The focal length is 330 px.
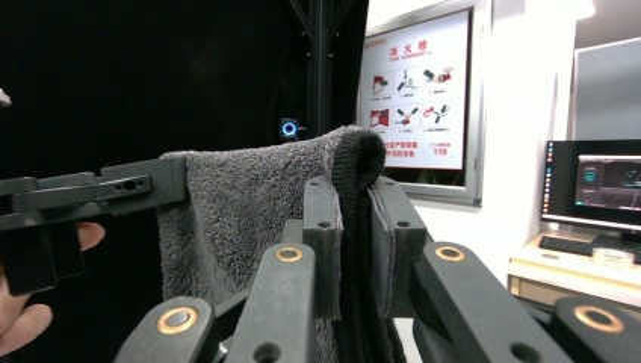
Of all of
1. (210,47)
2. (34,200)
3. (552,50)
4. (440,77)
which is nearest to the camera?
(34,200)

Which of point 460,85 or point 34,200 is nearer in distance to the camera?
point 34,200

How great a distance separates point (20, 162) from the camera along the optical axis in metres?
0.818

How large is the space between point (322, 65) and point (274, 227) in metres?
1.302

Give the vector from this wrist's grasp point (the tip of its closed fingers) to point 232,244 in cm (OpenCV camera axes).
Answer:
(-5.3, 2.5, 5.1)

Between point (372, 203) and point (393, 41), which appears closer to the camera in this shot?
point (372, 203)

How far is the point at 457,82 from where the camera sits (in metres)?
1.256

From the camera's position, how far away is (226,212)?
165 mm

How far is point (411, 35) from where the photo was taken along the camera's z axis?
1365mm

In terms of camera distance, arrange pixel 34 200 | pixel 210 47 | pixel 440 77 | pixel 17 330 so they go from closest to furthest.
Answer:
pixel 34 200 → pixel 17 330 → pixel 210 47 → pixel 440 77

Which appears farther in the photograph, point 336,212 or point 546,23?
point 546,23

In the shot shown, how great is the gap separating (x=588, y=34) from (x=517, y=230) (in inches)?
40.80

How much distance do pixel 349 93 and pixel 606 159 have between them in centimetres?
106.5

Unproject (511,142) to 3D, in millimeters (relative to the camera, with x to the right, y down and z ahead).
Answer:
(694, -138, 1182)

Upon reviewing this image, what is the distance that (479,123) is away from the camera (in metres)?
1.211

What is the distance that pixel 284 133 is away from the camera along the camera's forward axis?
1.393 m

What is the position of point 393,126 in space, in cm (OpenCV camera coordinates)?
(32.6, -24.2, 145.1)

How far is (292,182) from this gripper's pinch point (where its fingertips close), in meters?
0.025

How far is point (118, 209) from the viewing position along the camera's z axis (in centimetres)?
16.5

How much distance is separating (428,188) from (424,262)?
4.463 ft

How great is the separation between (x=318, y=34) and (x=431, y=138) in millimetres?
621

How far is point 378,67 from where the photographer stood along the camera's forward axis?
1483mm

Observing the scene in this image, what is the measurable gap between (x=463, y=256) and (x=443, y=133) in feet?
4.381

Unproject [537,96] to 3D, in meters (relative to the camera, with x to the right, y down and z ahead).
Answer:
(0.906, -0.354, 1.358)

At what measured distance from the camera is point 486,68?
1.179m

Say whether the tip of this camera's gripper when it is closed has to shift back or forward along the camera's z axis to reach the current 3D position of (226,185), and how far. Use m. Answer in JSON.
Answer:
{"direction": "forward", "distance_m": 0.052}

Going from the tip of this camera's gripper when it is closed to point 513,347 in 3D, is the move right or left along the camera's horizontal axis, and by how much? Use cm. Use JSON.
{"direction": "right", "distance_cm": 1.9}
